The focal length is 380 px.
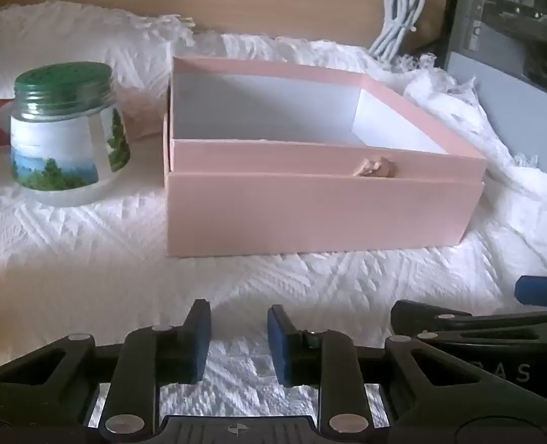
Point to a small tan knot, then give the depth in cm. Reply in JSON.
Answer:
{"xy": [374, 168], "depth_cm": 19.5}

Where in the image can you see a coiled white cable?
[399, 14]

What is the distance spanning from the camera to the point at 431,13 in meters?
0.424

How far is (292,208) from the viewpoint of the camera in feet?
0.646

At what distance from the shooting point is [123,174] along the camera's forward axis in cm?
26.1

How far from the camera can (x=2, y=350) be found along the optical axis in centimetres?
12.7

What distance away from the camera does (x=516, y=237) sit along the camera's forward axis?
0.263 metres

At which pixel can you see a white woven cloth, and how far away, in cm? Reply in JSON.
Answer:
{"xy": [83, 253], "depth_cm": 18.9}

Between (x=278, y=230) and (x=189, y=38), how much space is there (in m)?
0.276

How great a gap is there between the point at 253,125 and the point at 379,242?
0.628 ft

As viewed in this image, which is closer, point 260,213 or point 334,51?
point 260,213

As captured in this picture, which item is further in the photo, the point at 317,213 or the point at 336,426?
the point at 317,213

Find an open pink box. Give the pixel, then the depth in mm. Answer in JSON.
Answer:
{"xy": [315, 212], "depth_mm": 202}

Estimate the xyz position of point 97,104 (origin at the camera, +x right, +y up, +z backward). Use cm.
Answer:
(-10.3, 7.0, -20.0)

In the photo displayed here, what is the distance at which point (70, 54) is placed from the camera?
0.309 metres

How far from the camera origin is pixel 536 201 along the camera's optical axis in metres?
0.256

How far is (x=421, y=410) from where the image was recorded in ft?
0.209

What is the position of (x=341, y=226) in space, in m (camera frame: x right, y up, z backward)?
(0.038, -0.003, -0.212)

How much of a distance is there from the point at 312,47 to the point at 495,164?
25.4 centimetres

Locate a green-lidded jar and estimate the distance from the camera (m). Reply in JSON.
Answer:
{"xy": [68, 136], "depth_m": 0.192}

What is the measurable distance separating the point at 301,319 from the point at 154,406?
0.385 ft

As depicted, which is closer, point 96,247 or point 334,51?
point 96,247
